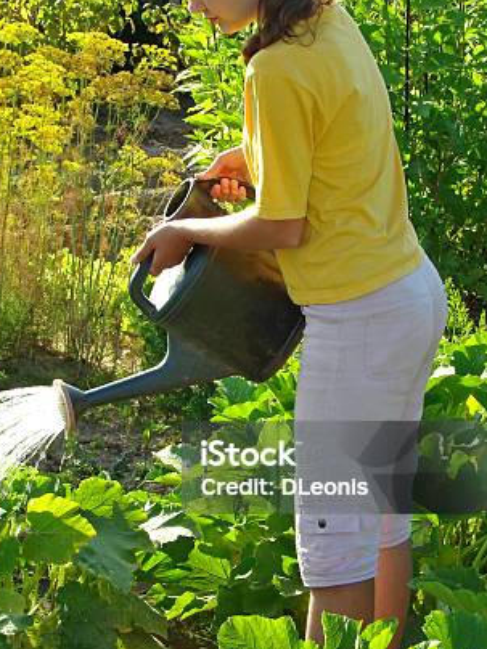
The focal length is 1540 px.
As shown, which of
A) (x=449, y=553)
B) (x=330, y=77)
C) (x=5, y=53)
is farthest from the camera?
(x=5, y=53)

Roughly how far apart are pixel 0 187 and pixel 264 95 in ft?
8.83

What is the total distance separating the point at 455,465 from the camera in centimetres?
311

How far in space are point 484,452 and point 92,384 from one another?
6.72 ft

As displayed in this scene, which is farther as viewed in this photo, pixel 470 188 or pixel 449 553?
pixel 470 188

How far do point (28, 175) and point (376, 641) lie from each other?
3253mm

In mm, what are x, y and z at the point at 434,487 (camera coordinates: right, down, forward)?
(390, 333, 3163)

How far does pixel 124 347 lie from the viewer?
5237 millimetres

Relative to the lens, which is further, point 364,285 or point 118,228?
point 118,228

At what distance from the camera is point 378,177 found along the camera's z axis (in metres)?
2.57

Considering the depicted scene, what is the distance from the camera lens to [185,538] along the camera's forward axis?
129 inches

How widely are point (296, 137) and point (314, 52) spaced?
0.45ft

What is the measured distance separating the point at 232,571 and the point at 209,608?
0.13m

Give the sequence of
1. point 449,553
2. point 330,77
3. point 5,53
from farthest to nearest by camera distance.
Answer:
point 5,53, point 449,553, point 330,77

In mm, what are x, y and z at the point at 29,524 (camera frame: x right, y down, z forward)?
(-375, 351, 2706)

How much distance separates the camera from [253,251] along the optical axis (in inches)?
106

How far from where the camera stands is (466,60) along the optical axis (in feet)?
17.6

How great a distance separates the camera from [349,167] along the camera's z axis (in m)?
2.52

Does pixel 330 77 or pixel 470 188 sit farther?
pixel 470 188

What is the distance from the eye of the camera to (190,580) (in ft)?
10.5

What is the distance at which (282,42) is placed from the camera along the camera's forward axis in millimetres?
2427

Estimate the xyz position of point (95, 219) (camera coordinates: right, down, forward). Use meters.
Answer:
(-0.56, -0.40, 5.79)

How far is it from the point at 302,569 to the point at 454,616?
0.35 m
